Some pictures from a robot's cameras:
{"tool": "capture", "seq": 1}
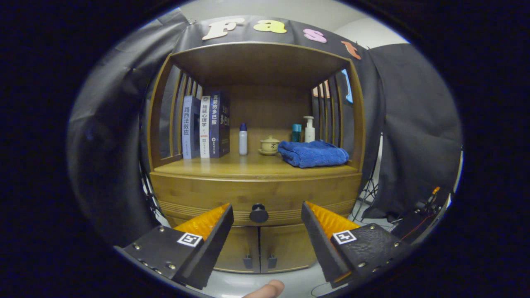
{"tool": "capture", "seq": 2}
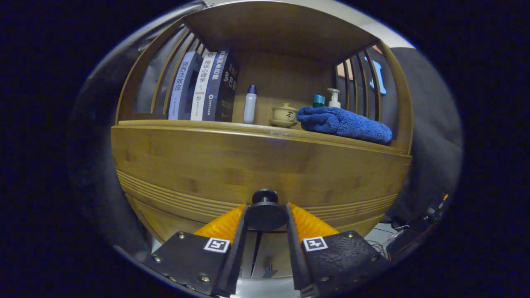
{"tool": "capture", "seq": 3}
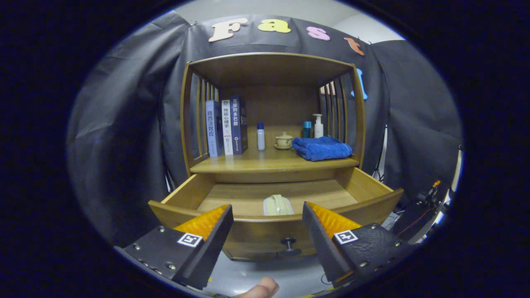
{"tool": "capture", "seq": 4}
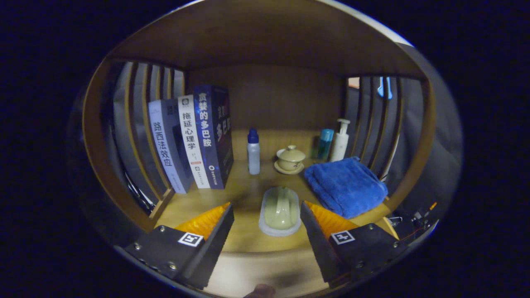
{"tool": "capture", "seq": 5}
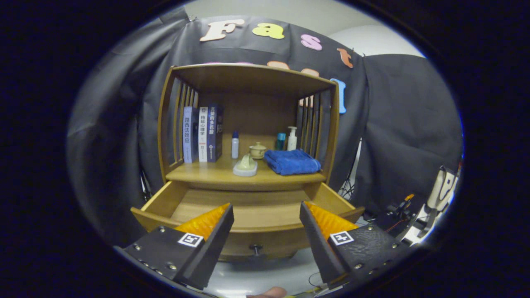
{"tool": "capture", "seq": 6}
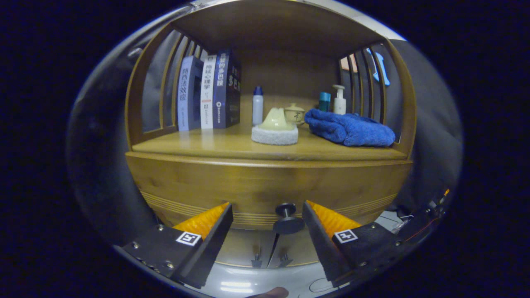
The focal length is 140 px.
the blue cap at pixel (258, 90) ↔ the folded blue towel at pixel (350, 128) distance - 28.5 cm
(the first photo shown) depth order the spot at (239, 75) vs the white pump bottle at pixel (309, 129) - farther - The white pump bottle at pixel (309, 129)
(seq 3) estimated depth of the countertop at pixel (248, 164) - 40.2 cm
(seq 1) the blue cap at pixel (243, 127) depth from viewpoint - 51.2 cm
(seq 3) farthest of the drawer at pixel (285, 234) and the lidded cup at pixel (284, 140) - The lidded cup
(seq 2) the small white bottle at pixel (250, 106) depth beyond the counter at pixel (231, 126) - 23.4 cm
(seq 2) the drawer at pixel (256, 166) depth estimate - 12.5 cm
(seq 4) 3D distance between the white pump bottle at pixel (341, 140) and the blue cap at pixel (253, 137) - 27.8 cm
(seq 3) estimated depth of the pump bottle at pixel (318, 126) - 60.8 cm
